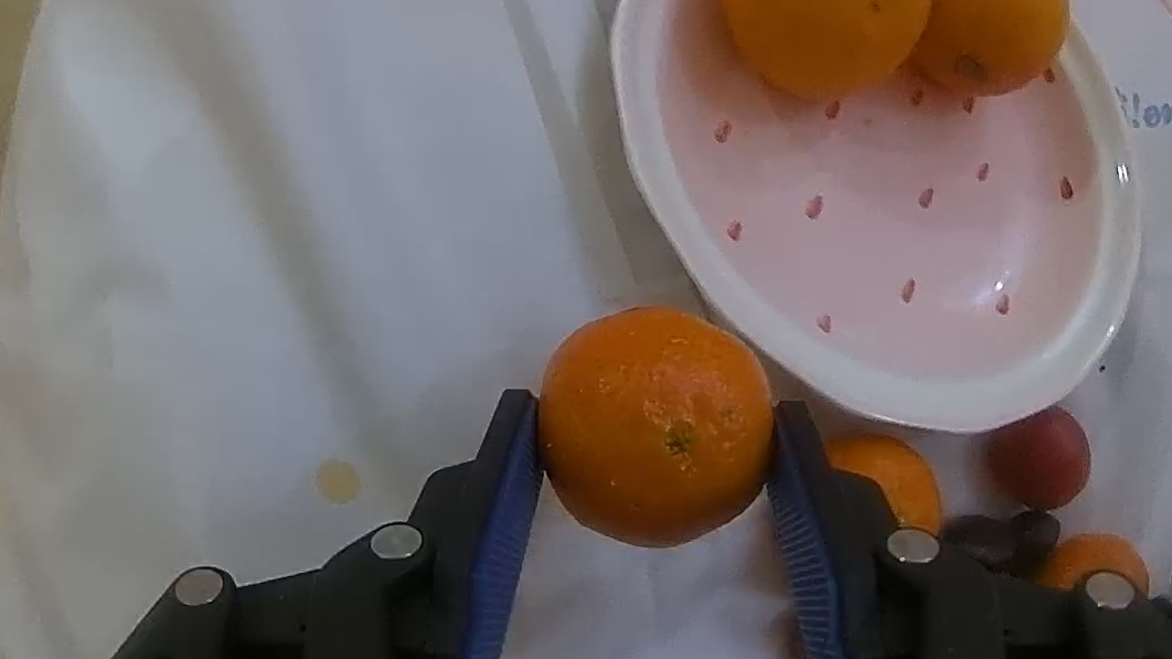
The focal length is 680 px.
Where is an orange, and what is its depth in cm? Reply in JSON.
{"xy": [657, 427], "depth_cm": 10.3}
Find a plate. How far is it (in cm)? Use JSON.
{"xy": [1077, 362], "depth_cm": 18.3}
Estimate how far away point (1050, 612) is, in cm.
6.5
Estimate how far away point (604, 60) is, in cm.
18.7
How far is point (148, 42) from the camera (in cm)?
14.4
